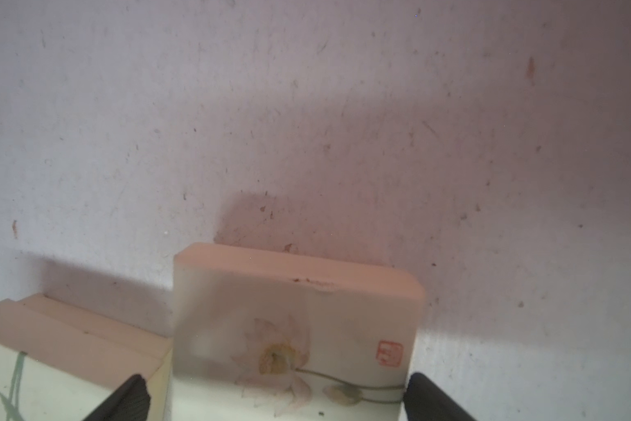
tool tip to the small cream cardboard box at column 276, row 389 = 0.1 inches
